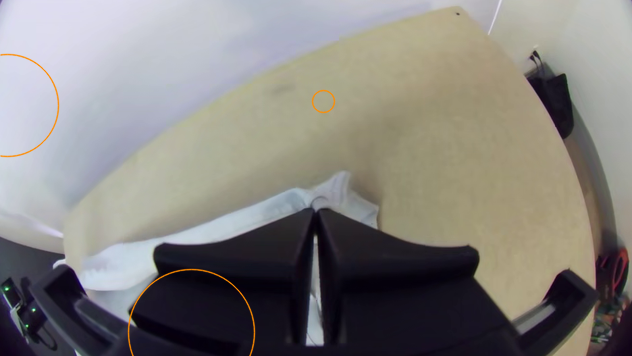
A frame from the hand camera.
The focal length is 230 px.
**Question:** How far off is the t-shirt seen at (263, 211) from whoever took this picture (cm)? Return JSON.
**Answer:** {"answer_cm": 23}

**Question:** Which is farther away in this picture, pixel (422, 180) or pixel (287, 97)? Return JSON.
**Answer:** {"answer": "pixel (287, 97)"}

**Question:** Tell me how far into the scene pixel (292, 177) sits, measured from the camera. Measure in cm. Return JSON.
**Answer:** {"answer_cm": 24}

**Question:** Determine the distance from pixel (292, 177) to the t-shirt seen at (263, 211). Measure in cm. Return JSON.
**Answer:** {"answer_cm": 5}

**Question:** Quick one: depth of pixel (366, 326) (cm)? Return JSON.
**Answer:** {"answer_cm": 3}

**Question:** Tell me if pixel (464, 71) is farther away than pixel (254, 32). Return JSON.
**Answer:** {"answer": false}

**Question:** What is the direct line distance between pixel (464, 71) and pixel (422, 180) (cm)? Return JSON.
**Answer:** {"answer_cm": 15}

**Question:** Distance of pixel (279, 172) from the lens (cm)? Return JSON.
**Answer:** {"answer_cm": 25}

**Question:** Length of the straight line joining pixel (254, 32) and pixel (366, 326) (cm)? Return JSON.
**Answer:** {"answer_cm": 37}

